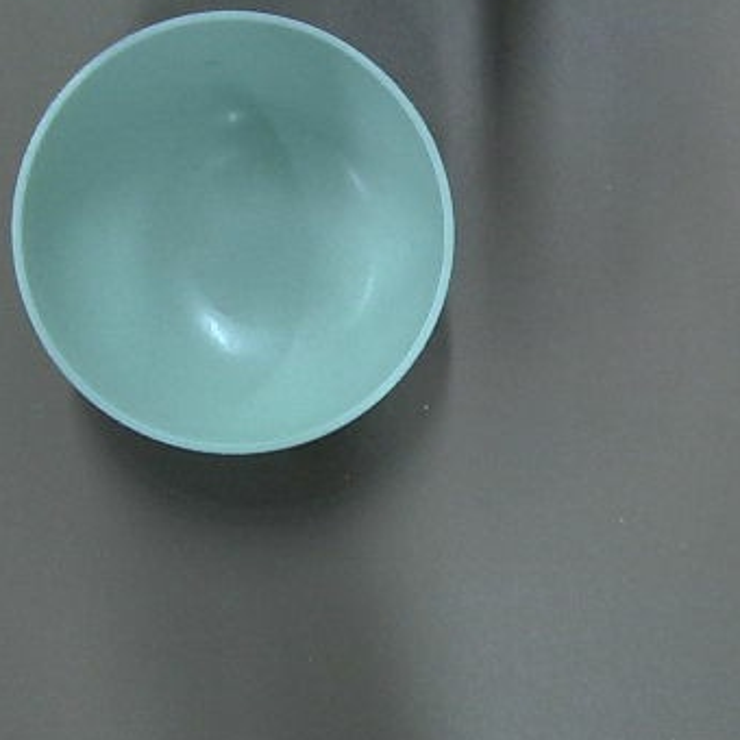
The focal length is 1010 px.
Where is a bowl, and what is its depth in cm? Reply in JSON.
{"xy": [233, 214], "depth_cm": 36.2}
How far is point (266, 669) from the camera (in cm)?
36.7
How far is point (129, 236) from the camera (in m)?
0.352
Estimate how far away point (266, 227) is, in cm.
36.3
